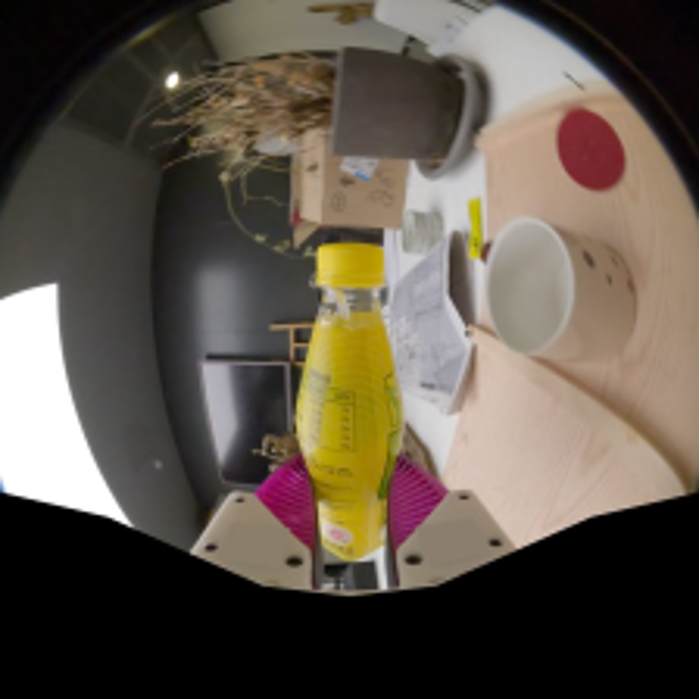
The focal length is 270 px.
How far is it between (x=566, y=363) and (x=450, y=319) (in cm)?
21.9

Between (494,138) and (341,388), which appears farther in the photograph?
(494,138)

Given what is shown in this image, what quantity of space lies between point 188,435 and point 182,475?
676 millimetres

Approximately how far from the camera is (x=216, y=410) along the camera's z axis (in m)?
2.45

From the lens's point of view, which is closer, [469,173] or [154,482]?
[469,173]

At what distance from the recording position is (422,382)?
1.686ft

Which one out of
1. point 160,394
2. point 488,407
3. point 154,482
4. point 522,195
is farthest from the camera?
point 160,394

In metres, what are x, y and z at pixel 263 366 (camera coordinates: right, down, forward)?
(-0.780, 0.163, 2.386)

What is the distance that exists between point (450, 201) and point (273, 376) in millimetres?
2258

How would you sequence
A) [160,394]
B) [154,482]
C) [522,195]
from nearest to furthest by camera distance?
[522,195] → [154,482] → [160,394]

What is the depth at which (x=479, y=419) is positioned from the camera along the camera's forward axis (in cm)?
32.6

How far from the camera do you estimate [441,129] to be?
27.1cm

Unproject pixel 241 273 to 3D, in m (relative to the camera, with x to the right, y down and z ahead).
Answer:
(-0.974, -0.680, 2.264)

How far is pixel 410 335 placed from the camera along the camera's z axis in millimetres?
599

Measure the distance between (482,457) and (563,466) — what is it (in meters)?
0.15

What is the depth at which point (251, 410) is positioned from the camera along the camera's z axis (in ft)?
8.11

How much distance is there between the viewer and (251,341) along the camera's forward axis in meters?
2.42

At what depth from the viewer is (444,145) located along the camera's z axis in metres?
0.30

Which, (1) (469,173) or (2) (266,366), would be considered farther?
(2) (266,366)

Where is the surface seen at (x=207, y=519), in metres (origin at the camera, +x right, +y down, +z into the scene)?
(-2.048, 2.459, 2.921)

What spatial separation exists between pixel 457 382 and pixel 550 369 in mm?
171

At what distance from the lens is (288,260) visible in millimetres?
2272

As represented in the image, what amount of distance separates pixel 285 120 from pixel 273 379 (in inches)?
90.71
